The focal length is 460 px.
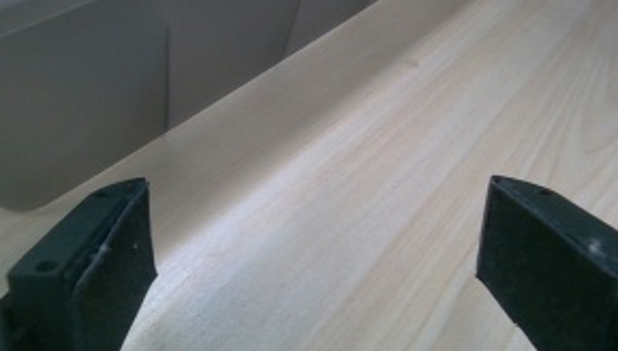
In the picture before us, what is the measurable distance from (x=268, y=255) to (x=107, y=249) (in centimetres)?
7.6

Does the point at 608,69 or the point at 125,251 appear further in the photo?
the point at 608,69

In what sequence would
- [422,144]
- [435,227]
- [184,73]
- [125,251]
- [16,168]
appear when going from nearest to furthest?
[125,251] < [16,168] < [184,73] < [435,227] < [422,144]

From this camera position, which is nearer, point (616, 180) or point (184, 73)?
point (184, 73)

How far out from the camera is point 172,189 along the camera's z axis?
0.15 metres

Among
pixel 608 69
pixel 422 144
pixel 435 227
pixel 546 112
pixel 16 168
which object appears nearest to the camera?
pixel 16 168

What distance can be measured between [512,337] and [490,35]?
151 millimetres

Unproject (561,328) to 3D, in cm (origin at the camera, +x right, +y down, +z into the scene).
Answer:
(4.0, 2.5, 7.8)

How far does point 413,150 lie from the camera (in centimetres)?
18.2

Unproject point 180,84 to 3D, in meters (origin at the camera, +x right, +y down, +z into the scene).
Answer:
(-0.040, -0.029, 0.142)

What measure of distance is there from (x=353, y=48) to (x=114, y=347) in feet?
0.54

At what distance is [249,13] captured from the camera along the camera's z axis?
144 mm

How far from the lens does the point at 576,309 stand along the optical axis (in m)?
0.07

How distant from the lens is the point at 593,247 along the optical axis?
73mm

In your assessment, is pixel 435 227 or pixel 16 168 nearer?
pixel 16 168

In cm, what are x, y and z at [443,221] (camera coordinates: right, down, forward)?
(4.7, 1.6, 16.7)

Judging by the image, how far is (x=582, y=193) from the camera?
7.48 inches

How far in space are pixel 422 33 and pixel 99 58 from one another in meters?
0.16

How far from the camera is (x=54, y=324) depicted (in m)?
0.06

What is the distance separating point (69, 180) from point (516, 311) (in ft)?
0.40

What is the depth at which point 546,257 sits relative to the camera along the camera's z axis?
0.08 m

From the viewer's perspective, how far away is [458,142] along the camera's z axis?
0.19m

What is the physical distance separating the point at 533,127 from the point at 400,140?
6.4 cm
